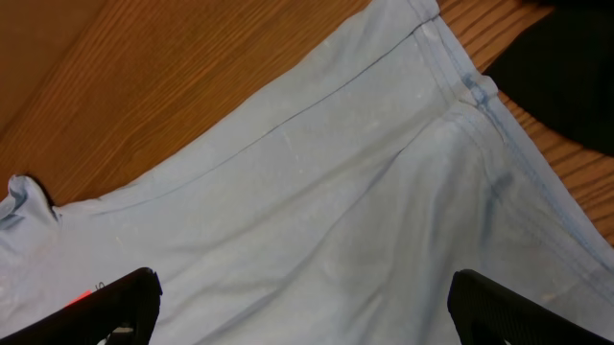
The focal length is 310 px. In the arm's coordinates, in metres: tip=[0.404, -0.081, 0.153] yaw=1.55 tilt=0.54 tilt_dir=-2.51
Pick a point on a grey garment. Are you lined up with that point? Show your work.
Grey garment: pixel (369, 183)
Going straight down, the gripper lands at: (374, 215)
Error right in the picture: about -0.004 m
Error up in the picture: about 0.025 m
Picture right, in the arm's axes = (cos(yaw), sin(yaw)) = (cos(1.55), sin(1.55)) = (0.021, 1.000)
Picture up, in the arm's axes = (-sin(yaw), cos(yaw)) = (-1.000, 0.021)
Move = error right * picture right + error up * picture up = -0.004 * (0.021, 1.000) + 0.025 * (-1.000, 0.021) = (-0.025, -0.003) m
Goal = tip + move = (0.404, -0.081) + (-0.025, -0.003) = (0.379, -0.084) m
Distance to move = sqrt((-0.025)^2 + (-0.003)^2) = 0.025 m
Lined up (within 0.02 m)? 0.025 >= 0.02, so no
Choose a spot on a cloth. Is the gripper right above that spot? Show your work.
Cloth: pixel (553, 70)
Going straight down, the gripper lands at: (374, 215)
Error right in the picture: about 0.115 m
Error up in the picture: about 0.102 m
Picture right, in the arm's axes = (cos(yaw), sin(yaw)) = (cos(1.55), sin(1.55)) = (0.021, 1.000)
Picture up, in the arm's axes = (-sin(yaw), cos(yaw)) = (-1.000, 0.021)
Move = error right * picture right + error up * picture up = 0.115 * (0.021, 1.000) + 0.102 * (-1.000, 0.021) = (-0.100, 0.117) m
Goal = tip + move = (0.404, -0.081) + (-0.100, 0.117) = (0.304, 0.036) m
Distance to move = sqrt((-0.100)^2 + 0.117^2) = 0.154 m
Lined up (within 0.02 m)? 0.154 >= 0.02, so no
